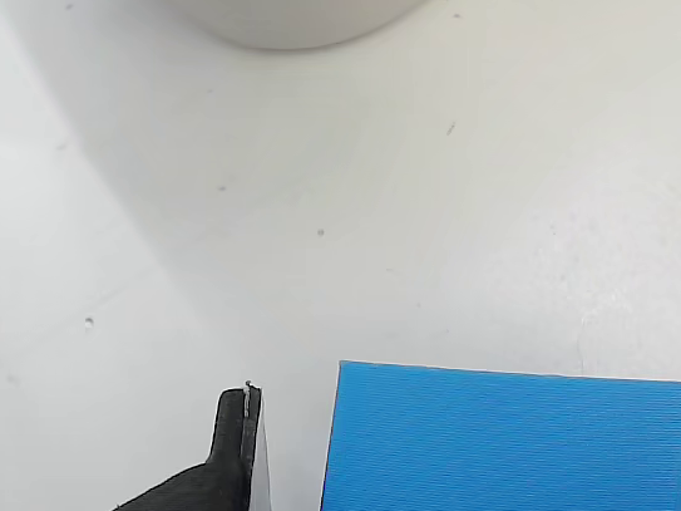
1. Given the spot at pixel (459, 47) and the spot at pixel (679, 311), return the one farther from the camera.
The spot at pixel (459, 47).
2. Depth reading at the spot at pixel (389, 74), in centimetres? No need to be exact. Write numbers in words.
Eighteen centimetres.
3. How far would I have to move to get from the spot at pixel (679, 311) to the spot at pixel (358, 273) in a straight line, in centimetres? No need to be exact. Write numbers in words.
Six centimetres.
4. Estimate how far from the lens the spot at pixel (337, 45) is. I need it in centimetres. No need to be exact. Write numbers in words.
Nineteen centimetres.
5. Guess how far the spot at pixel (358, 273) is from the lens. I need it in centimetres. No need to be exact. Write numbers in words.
Seventeen centimetres.
